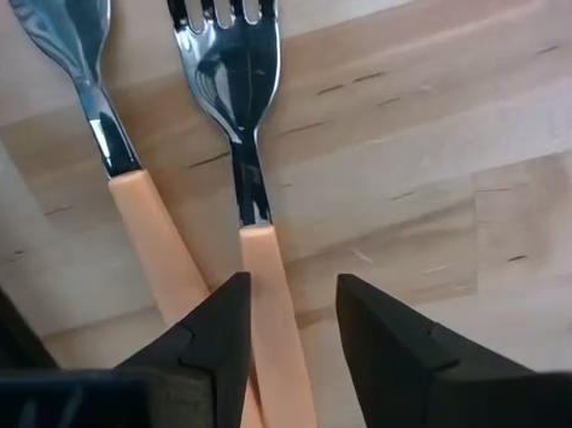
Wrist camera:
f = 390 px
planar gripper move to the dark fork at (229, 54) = left by 1.7cm / up by 6.1cm
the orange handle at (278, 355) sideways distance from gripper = left by 0.4cm
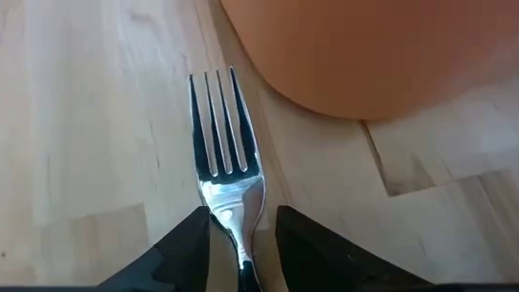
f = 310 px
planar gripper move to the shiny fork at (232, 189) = left by 0.6cm / up by 1.3cm
